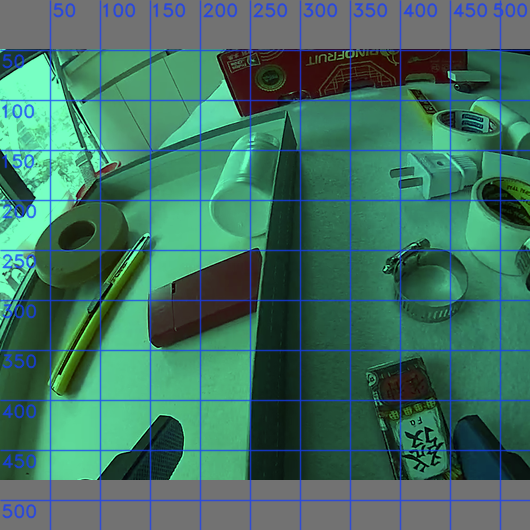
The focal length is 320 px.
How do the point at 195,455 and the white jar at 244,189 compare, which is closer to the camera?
the point at 195,455
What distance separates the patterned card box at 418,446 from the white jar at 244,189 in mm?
148 mm
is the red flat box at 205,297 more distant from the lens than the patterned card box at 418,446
yes
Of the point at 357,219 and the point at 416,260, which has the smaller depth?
the point at 416,260
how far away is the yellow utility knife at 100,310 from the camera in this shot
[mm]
197 mm
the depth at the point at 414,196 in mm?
185 mm
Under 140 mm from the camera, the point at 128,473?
yes
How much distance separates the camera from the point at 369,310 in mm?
142 mm
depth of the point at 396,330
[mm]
131 mm
